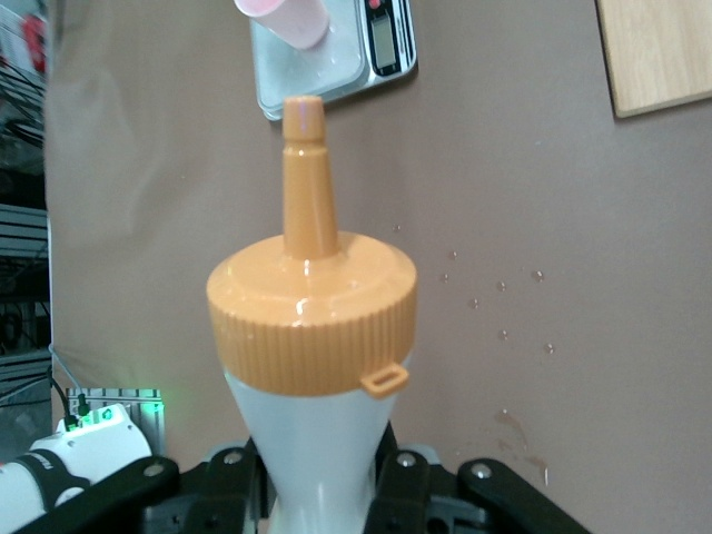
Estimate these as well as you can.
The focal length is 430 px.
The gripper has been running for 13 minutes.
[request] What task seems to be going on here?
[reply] Squeezing or dispensing liquid, possibly to weigh it
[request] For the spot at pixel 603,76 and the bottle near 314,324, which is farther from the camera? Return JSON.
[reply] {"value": "spot at pixel 603,76"}
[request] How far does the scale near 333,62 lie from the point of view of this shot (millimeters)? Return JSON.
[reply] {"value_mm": 485}
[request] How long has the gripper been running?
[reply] It has been running for 13 minutes.
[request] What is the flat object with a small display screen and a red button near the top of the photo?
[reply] It looks like a digital scale.
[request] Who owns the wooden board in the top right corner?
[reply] I can't tell from the photo who owns the wooden board.
